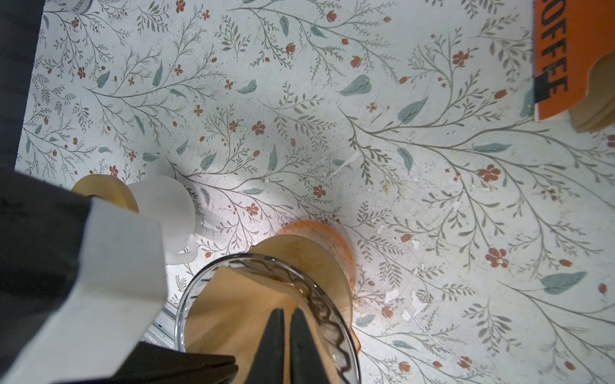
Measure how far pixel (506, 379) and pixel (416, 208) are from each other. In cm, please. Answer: 17.2 cm
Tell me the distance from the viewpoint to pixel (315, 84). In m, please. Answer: 0.264 m
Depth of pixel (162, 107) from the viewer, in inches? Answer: 12.3 in
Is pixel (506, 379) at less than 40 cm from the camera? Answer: yes
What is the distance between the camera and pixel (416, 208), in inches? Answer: 9.8 in
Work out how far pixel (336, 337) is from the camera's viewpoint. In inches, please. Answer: 4.9 in
